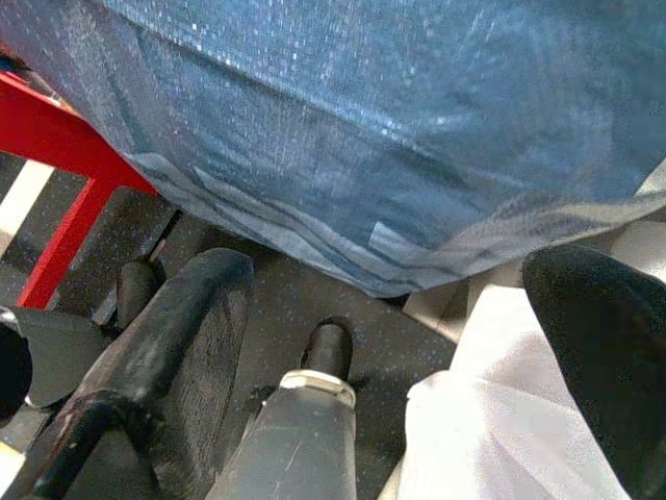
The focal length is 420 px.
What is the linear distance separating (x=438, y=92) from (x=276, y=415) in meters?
0.193

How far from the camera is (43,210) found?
0.680 meters

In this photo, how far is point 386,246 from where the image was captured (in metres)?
0.259

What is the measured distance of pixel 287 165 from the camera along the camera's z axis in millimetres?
211

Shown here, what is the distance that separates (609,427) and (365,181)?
0.452 feet

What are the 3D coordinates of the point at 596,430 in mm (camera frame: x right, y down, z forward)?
(49, 35, 78)

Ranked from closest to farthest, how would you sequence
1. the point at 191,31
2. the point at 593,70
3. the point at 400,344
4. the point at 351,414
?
the point at 593,70 < the point at 191,31 < the point at 351,414 < the point at 400,344

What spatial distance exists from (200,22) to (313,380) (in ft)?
0.852

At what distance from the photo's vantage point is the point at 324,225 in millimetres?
268

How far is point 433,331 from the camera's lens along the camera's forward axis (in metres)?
0.647

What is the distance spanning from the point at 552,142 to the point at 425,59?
0.167 feet

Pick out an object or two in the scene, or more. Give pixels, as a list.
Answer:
- blue film (416, 124)

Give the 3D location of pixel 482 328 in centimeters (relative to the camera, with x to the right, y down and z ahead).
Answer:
(12.1, 6.8, 34.0)

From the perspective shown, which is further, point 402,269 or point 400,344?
point 400,344

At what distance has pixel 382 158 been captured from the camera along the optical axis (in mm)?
170

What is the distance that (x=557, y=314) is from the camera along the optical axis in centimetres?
9.0

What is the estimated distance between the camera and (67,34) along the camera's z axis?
223 millimetres

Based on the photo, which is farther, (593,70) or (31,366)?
(31,366)
